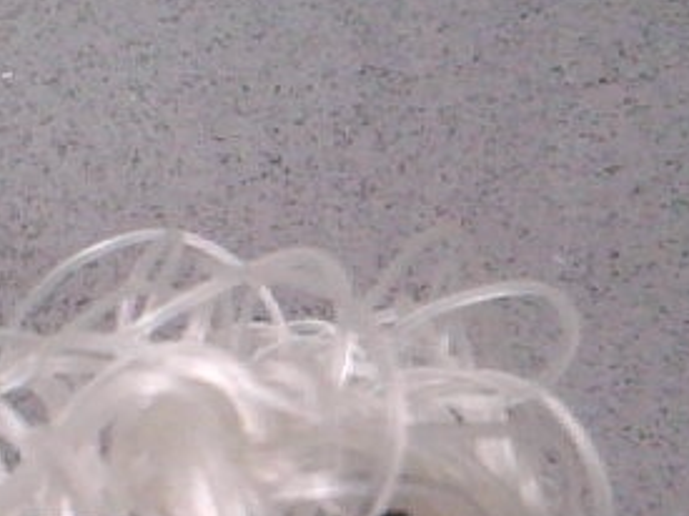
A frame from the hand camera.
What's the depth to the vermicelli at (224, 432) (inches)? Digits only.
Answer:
4.5
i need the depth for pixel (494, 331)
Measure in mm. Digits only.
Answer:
462
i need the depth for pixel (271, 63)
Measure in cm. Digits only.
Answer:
56.2
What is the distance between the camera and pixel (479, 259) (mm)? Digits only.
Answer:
484
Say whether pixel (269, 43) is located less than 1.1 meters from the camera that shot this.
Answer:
Yep
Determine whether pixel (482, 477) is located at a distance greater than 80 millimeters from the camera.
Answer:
Yep
